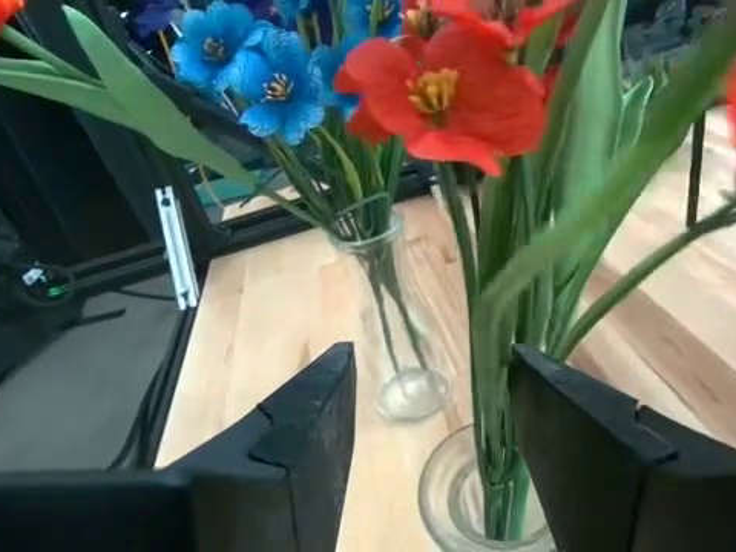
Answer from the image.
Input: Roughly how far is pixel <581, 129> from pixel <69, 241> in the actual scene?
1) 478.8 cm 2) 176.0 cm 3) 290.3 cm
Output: 3
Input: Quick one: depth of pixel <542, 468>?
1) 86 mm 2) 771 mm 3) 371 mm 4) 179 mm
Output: 1
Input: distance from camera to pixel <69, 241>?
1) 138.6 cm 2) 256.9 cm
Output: 2
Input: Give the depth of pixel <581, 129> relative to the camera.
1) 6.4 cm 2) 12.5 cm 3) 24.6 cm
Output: 2
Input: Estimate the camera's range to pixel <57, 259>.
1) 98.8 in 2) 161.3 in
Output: 1
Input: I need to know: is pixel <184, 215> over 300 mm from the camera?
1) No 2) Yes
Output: 2
